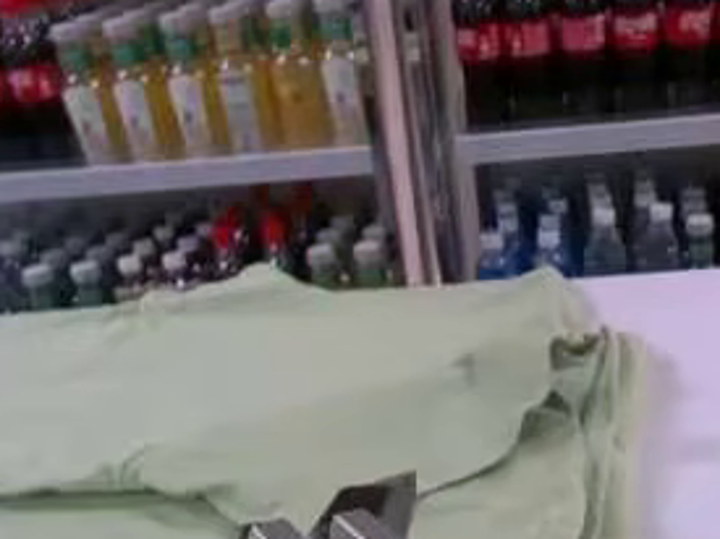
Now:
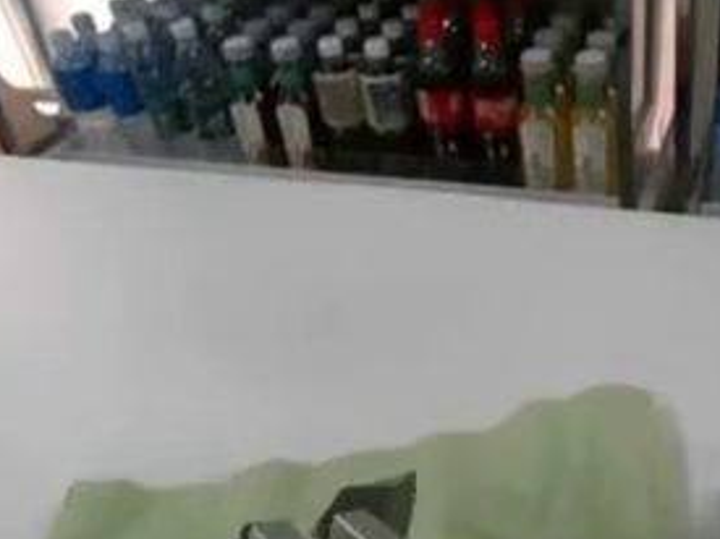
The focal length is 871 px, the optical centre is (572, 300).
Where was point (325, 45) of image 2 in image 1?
[125, 264]
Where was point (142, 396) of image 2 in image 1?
[40, 430]
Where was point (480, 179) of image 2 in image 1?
hidden
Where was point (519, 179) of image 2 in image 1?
hidden
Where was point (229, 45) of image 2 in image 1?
[28, 274]
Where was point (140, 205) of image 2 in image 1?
[9, 338]
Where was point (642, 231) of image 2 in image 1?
[380, 301]
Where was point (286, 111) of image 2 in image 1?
hidden
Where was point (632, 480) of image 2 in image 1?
[371, 409]
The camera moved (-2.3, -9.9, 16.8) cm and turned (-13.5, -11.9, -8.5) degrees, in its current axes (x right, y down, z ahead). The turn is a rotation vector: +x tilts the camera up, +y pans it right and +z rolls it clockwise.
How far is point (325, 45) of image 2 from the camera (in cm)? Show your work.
Same point in image 1: (125, 264)
Lens distortion: small
Without the rotation = (125, 264) rotated by (13.5, 11.9, 8.5) degrees = (344, 12)
Disparity in y = 12 − 45 = -33 px
Pixels from centre = 12 − 300 = -288 px
Depth = (focal length × move down − pixels from centre × move ahead) ÷ disparity = (871 × (-9.9) − (-288) × 16.8) ÷ (-33) = (-8622.9 − (-4838.4)) ÷ (-33) = -3784.5 ÷ (-33) = 114.7 cm
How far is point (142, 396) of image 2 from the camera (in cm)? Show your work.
Same point in image 1: (40, 430)
Lens distortion: small
Without the rotation = (40, 430) rotated by (13.5, 11.9, 8.5) degrees = (265, 161)
Disparity in y = 161 − 396 = -235 px
Pixels from centre = 161 − 300 = -139 px
Depth = (focal length × move down − pixels from centre × move ahead) ÷ disparity = (871 × (-9.9) − (-139) × 16.8) ÷ (-235) = (-8622.9 − (-2335.2)) ÷ (-235) = -6287.7 ÷ (-235) = 26.8 cm
